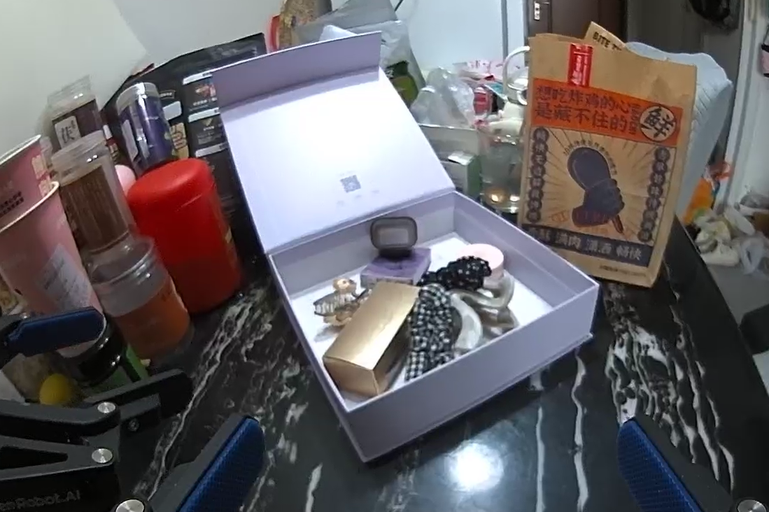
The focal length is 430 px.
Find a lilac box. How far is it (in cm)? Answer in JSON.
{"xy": [327, 145], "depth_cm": 46.3}
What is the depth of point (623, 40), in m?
3.15
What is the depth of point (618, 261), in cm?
41.2
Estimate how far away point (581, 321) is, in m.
0.35
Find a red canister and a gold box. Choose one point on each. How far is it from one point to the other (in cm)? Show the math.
Red canister: at (175, 205), depth ~ 35.7 cm
Gold box: at (366, 350), depth ~ 31.8 cm
Difference across the image ~ 23.9 cm
Depth difference = 35.7 - 31.8 = 3.9 cm
Straight-line distance = sqrt(difference across the image**2 + depth difference**2) = sqrt(23.9**2 + 3.9**2) = 24.2 cm
